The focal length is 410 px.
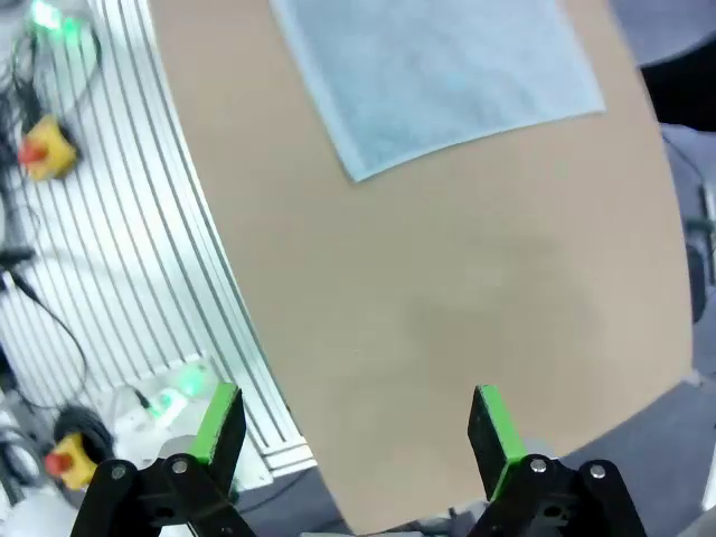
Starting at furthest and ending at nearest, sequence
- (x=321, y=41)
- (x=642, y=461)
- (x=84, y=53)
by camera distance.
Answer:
(x=642, y=461)
(x=84, y=53)
(x=321, y=41)

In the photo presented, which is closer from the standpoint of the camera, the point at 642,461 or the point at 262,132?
the point at 262,132

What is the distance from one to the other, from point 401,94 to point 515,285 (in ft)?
0.817

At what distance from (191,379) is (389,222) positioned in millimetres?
376

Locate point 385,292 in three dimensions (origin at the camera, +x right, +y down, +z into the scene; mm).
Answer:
(28, 18, 432)

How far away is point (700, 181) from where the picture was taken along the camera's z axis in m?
1.396

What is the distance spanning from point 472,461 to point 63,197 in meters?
0.718

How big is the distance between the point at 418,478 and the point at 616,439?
164.8cm

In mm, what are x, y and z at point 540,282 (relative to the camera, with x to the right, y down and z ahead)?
(214, 8, 446)

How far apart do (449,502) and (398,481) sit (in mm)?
88

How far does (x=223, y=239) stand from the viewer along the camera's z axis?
41.0cm

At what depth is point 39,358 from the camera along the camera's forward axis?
547 millimetres

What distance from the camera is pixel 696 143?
53.88 inches

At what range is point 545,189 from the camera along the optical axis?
43.0 centimetres

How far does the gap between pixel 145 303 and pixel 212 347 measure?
0.397 ft

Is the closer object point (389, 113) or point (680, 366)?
point (389, 113)

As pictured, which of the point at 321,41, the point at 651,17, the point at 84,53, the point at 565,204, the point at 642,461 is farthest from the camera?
the point at 642,461

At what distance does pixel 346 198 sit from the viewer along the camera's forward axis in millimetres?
415

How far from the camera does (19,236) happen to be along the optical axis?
0.512 metres

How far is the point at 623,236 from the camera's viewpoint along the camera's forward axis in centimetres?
44.9

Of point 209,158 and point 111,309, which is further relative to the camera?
point 111,309

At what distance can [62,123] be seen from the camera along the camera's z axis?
19.40 inches

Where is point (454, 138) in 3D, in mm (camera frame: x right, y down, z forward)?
(103, -149, 414)
